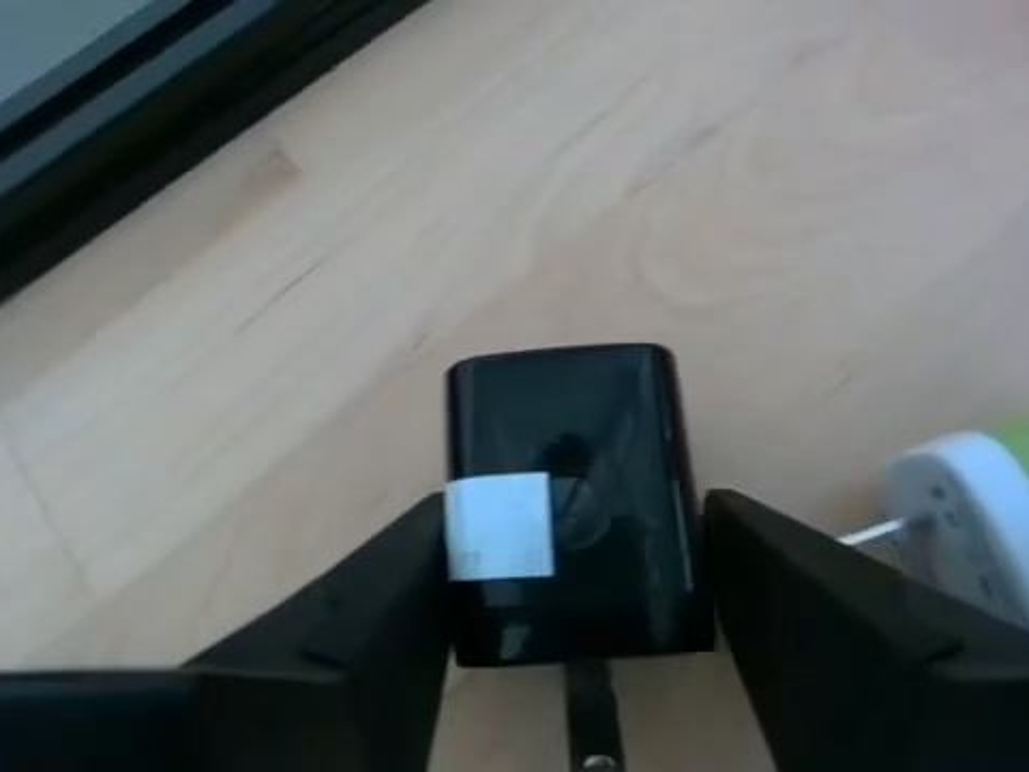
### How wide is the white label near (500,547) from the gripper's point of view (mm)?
13 millimeters.

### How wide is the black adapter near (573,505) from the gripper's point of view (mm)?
32 millimeters.

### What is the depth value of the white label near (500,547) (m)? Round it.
0.09 meters.

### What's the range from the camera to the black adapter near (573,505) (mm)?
89 millimeters.

